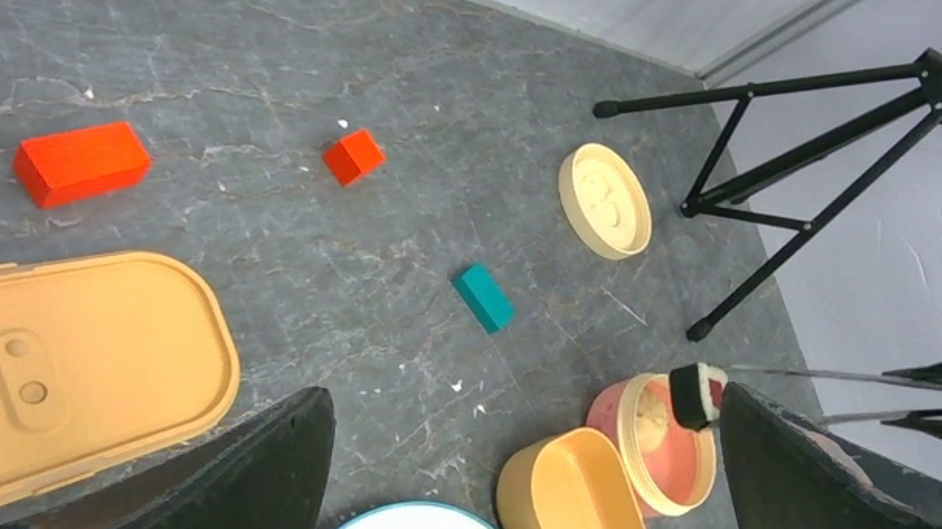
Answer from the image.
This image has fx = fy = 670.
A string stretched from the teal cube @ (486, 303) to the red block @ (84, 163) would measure 0.265 meters.
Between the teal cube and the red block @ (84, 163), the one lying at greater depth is the teal cube.
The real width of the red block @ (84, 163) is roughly 0.032 meters.
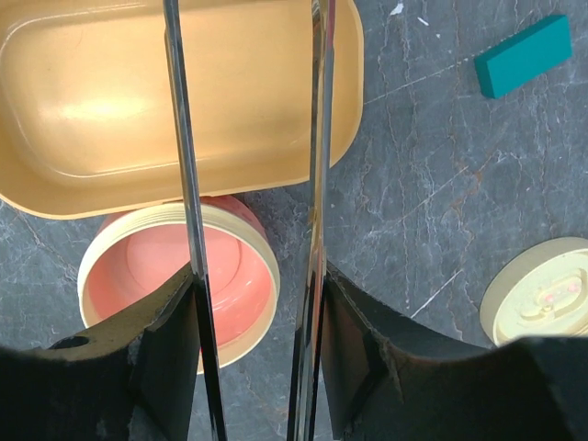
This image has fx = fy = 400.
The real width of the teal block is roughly 0.027 meters.
